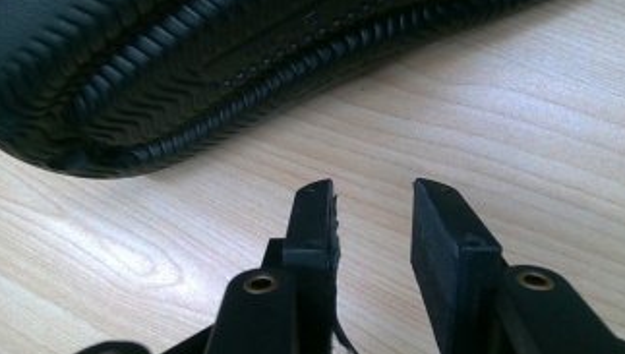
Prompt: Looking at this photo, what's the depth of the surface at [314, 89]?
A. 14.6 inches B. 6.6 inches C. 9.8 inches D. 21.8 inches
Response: B

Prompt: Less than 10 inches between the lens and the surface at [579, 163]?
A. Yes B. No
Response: A

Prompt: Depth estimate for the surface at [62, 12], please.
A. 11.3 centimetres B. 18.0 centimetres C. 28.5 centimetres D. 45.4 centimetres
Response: A

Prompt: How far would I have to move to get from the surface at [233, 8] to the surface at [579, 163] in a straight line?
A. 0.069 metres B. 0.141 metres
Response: B

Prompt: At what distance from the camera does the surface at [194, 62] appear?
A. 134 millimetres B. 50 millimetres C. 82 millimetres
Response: A

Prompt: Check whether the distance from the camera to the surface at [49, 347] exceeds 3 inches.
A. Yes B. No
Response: A

